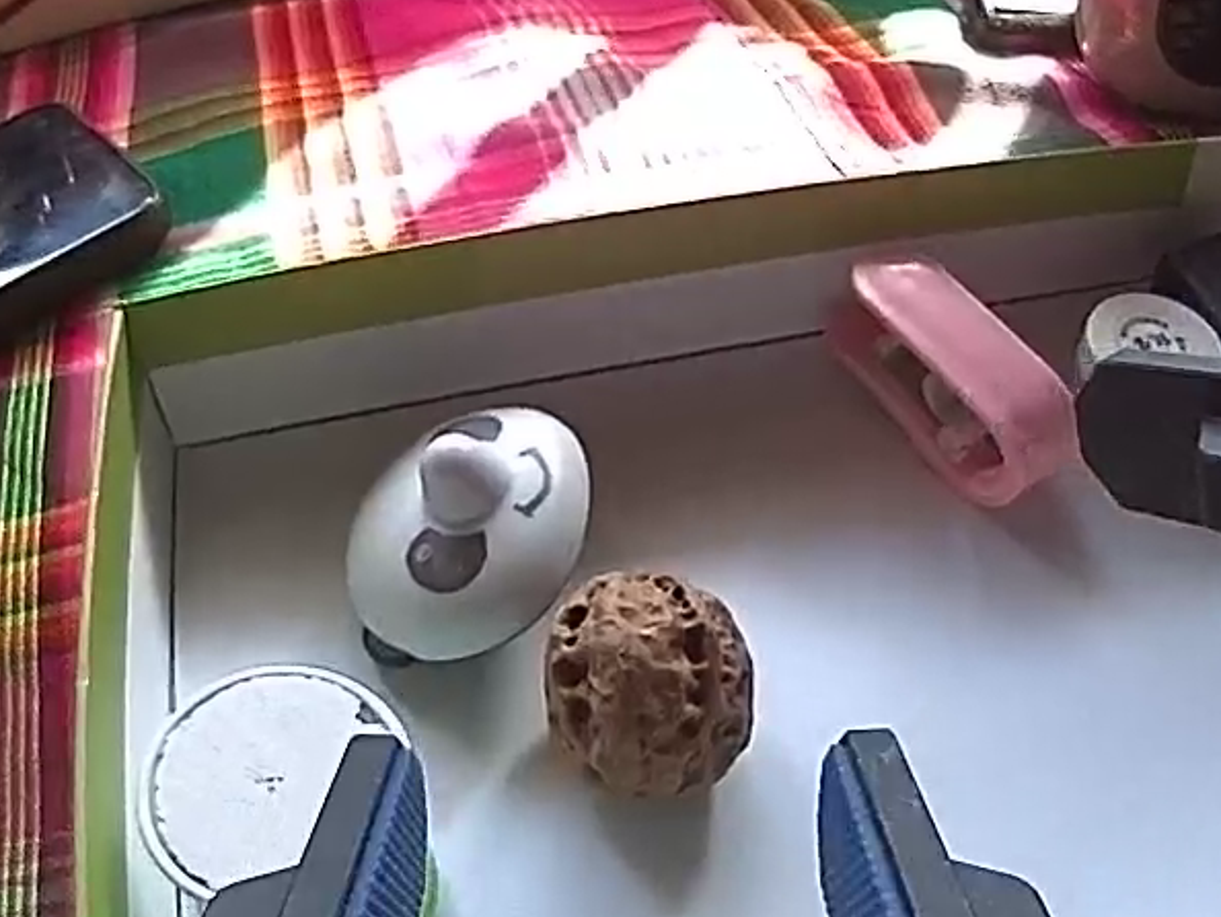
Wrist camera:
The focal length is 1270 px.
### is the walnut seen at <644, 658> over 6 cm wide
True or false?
False.

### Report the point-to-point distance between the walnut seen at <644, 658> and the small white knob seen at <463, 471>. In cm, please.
4

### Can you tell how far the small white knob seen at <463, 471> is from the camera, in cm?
18

